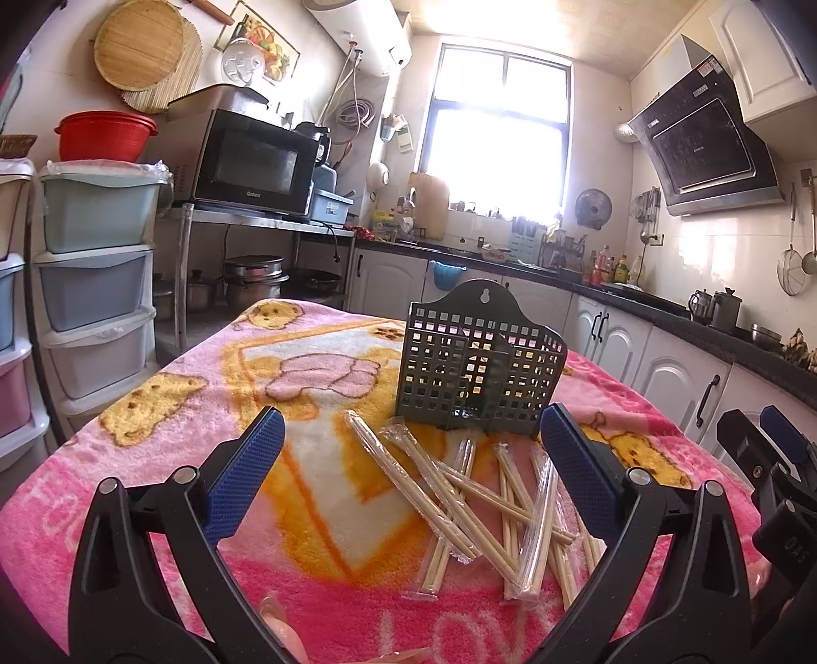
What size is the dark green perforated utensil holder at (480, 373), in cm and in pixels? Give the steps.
True size ~ 17.3 cm
Edge pixels: (472, 427), (495, 282)
Size in the image = sqrt((495 - 472)**2 + (427 - 282)**2) = 147 px
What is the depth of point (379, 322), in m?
0.72
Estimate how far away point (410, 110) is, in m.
2.01
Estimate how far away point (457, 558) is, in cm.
16.5
